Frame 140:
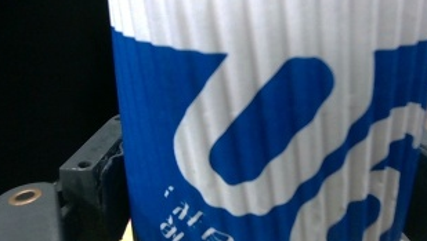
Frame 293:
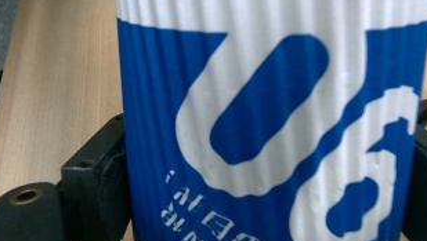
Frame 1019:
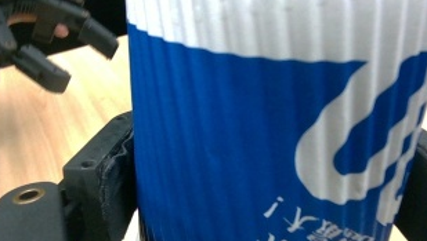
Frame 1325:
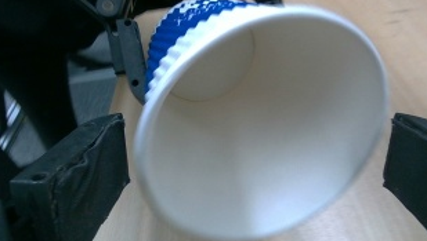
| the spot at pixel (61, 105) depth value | 17.6 inches. |
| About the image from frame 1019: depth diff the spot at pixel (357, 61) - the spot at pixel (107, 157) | -1.1 inches. |
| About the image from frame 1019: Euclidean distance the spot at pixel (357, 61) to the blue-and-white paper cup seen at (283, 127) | 0.6 inches. |
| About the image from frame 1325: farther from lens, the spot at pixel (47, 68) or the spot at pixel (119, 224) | The spot at pixel (47, 68). |
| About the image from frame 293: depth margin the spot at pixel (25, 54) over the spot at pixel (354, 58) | 6.5 inches. |
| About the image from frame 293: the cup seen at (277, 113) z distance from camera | 1.8 inches. |
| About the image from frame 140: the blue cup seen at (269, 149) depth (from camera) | 1.9 inches. |
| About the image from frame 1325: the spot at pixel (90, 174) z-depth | 2.8 inches. |
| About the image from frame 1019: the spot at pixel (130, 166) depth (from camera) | 3.1 inches. |
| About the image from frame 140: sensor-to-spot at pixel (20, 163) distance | 48.7 inches. |
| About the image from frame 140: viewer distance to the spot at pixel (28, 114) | 46.0 inches. |
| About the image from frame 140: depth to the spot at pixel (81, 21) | 44.0 inches. |
